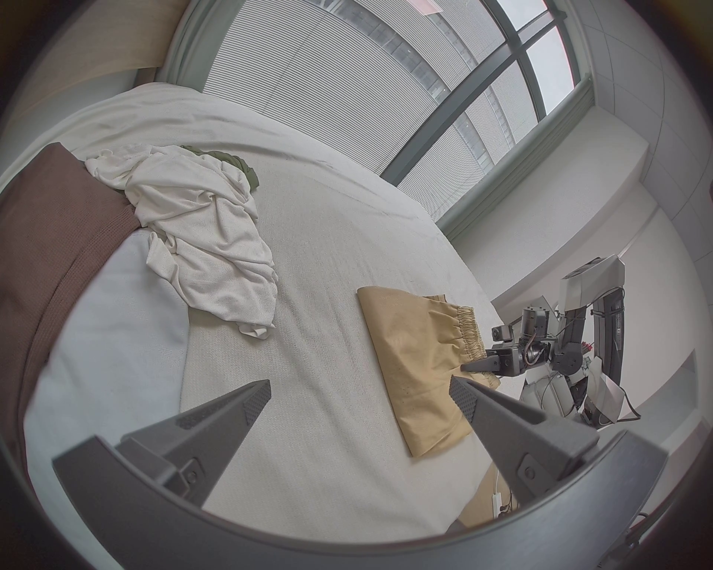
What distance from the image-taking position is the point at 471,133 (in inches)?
42.76

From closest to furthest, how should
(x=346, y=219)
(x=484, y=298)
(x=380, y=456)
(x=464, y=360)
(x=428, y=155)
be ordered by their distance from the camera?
(x=380, y=456)
(x=464, y=360)
(x=346, y=219)
(x=484, y=298)
(x=428, y=155)

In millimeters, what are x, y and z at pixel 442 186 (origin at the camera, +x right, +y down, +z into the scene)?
(742, -850, 1462)

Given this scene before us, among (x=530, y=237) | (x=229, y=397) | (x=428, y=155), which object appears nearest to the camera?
(x=229, y=397)

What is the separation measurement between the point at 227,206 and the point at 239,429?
0.753 feet

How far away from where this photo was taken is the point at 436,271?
2.038 feet

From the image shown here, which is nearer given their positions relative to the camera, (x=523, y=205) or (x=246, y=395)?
(x=246, y=395)

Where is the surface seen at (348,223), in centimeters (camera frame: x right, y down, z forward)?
(-1.7, -14.8, 44.4)

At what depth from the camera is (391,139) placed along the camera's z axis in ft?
3.750

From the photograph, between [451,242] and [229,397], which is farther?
[451,242]

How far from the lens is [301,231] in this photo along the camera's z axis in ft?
1.045

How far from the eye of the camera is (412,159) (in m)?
1.189

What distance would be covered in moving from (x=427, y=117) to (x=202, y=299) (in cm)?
164.2

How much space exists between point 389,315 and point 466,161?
5.598 ft

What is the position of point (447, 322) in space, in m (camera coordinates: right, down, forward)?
(0.174, 0.070, 0.341)

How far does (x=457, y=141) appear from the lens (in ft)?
3.716

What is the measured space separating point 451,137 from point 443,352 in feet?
5.063

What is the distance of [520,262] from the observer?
1445 mm

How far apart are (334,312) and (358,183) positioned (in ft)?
2.143

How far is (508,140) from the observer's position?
44.88 inches

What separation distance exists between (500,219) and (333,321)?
2097mm

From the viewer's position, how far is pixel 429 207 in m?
1.624

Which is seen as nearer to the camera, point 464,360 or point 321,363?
point 321,363
